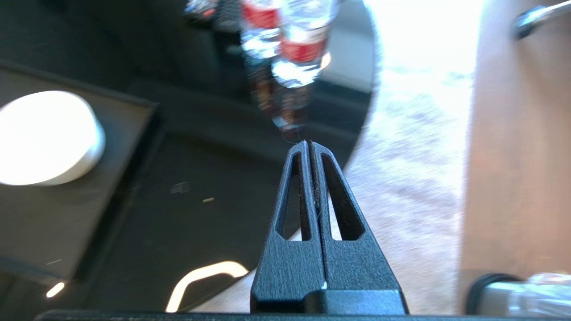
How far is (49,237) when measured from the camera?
0.346 meters

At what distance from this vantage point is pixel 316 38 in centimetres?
34.9

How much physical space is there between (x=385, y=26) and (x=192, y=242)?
105.6cm

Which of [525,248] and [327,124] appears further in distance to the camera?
[525,248]

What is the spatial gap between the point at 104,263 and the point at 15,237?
11.1 centimetres

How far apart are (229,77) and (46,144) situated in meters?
0.249

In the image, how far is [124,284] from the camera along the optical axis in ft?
1.106

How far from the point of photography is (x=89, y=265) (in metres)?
0.341

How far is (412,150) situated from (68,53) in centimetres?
87.8

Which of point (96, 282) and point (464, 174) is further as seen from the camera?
point (464, 174)

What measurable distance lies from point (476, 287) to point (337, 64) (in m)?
0.727

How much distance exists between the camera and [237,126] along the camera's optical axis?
16.36 inches

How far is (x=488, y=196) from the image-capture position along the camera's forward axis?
867 millimetres

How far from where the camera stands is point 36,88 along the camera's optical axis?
415 mm

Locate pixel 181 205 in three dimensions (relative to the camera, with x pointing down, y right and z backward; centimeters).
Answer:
(5.5, -13.4, -37.2)

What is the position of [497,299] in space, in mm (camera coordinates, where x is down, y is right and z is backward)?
(331, 513, -690)

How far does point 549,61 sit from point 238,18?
1.208 metres

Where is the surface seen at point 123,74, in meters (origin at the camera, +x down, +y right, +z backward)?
(-0.135, -0.247, -0.439)

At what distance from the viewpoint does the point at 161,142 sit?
0.402m

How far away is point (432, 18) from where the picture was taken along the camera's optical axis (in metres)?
1.086
